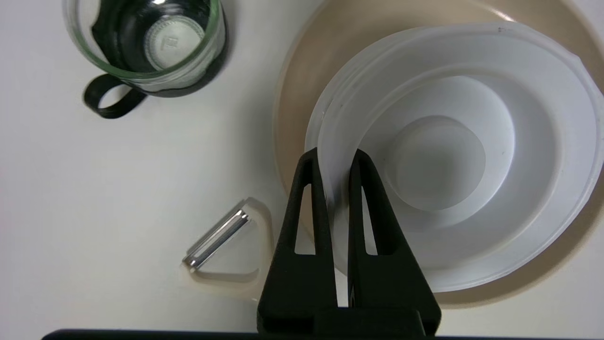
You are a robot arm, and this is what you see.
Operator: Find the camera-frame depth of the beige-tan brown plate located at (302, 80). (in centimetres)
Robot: 21.0 cm
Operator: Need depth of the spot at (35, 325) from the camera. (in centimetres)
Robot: 20.6 cm
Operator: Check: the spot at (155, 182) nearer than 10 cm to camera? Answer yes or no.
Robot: no
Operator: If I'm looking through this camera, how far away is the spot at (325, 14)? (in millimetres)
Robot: 199 mm
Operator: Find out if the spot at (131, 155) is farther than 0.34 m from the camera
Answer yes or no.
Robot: no
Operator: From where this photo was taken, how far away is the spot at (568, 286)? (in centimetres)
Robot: 23.0 cm
